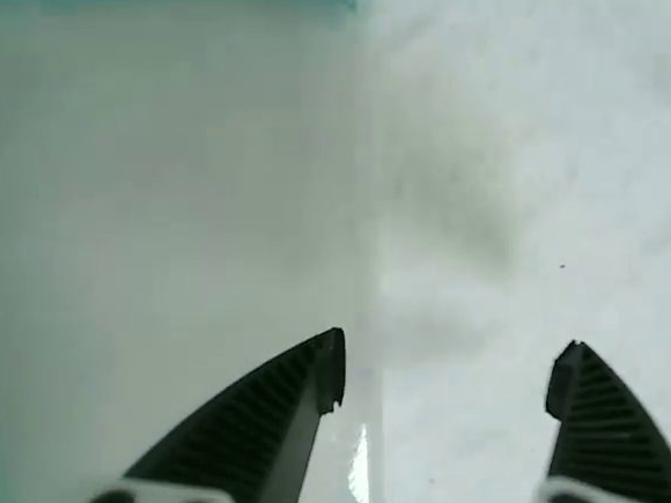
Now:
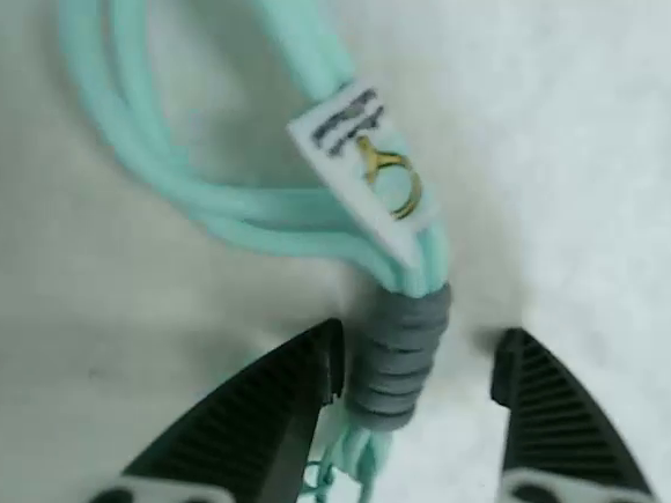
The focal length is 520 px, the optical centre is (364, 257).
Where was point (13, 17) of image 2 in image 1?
out of view
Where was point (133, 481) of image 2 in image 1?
on the gripper
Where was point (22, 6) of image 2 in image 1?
out of view
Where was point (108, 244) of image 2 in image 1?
out of view
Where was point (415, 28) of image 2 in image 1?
out of view
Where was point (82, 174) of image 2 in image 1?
out of view
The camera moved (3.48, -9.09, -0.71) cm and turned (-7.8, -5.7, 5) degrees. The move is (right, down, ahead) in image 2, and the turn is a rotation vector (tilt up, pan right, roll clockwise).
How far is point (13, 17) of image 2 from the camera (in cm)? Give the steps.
In image 1: out of view, so can't triangulate
Estimated depth ≈ 10.5 cm
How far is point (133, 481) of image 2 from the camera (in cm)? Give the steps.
In image 1: it moves with the camera, so can't triangulate
Estimated depth ≈ 8.1 cm
